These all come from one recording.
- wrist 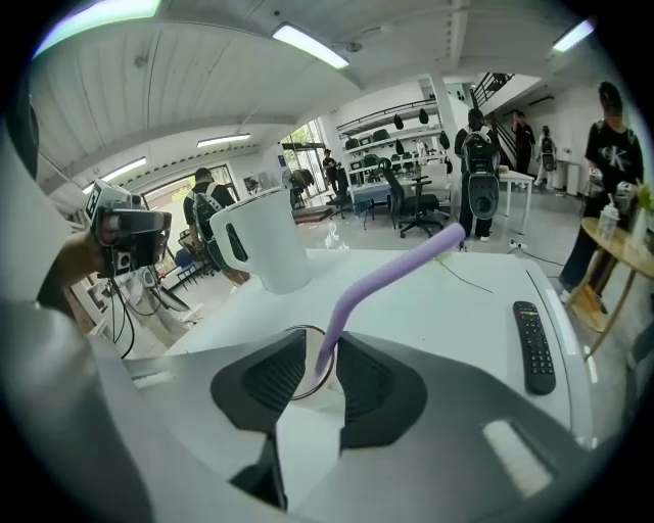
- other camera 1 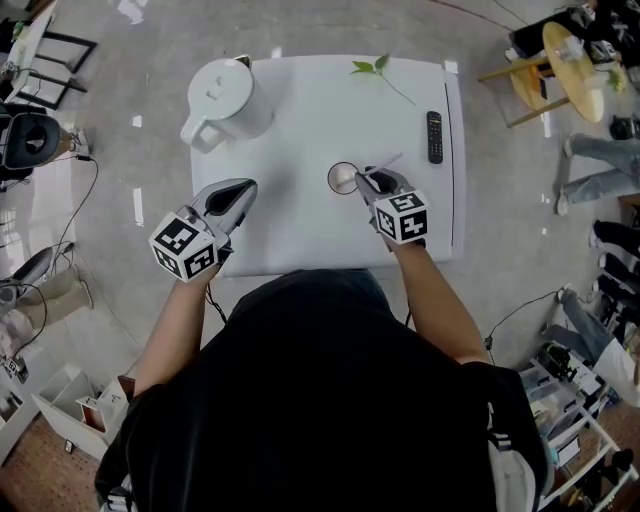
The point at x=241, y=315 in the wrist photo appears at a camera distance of 1.2 ft.
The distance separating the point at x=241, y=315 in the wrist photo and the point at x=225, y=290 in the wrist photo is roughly 8.4 ft.
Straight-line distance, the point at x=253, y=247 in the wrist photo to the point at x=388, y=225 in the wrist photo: 8.3 ft.
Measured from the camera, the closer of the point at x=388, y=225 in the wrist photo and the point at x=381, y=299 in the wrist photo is the point at x=381, y=299 in the wrist photo.
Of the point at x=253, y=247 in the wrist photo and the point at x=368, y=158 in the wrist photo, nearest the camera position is the point at x=253, y=247 in the wrist photo.
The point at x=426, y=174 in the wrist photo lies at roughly 6.8 ft from the camera.
